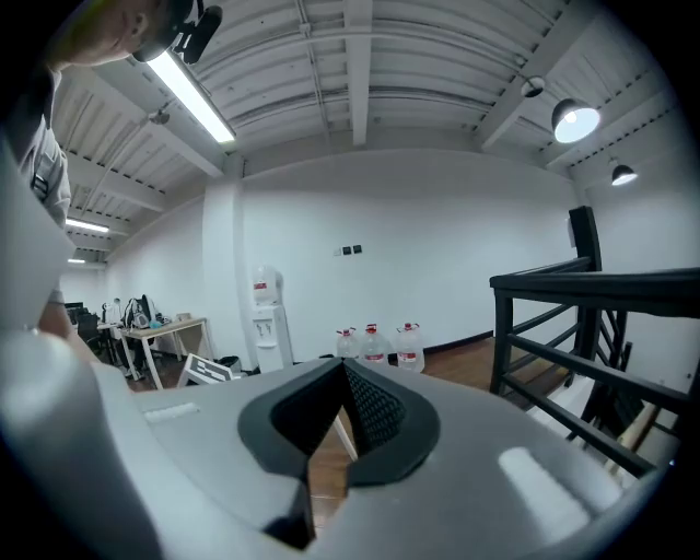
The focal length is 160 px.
I'd like the distance from the camera to point column 480, row 280. Reply in plain English.
=> Along the camera's viewing axis, point column 480, row 280 is 1.79 m out.
distance from camera to point column 479, row 386? Reply in plain English.
=> The distance between the lens and point column 479, row 386 is 1.03 m.
Please estimate how far point column 475, row 259 lies from point column 475, row 200. Reply in plain English.
=> The direct distance between point column 475, row 259 and point column 475, row 200 works out to 0.81 m.
